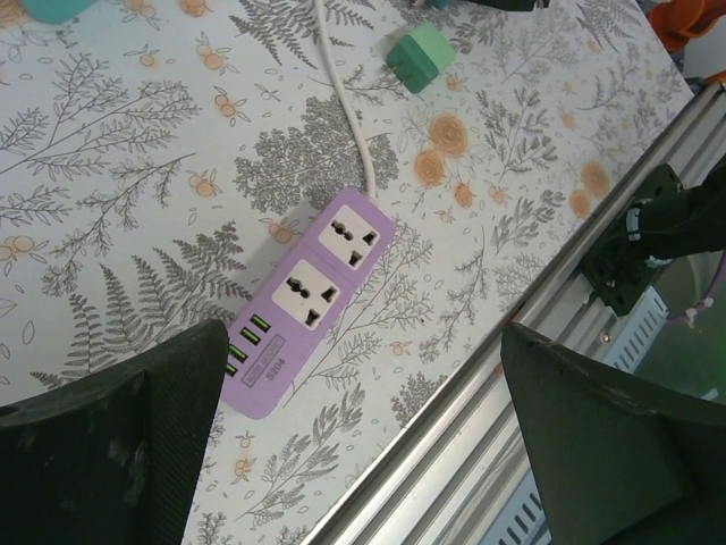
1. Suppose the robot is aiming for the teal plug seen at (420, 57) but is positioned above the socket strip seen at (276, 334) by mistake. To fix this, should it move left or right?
right
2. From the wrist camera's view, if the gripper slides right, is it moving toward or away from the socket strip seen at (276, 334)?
away from
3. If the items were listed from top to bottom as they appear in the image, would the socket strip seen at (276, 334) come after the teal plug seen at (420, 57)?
yes
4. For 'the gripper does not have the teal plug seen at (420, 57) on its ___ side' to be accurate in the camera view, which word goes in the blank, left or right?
left
